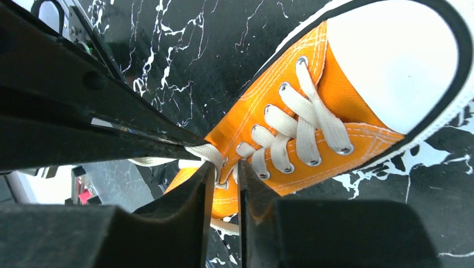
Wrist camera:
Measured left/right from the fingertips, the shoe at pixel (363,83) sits 6.2cm right.
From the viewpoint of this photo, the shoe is 10.3cm away.
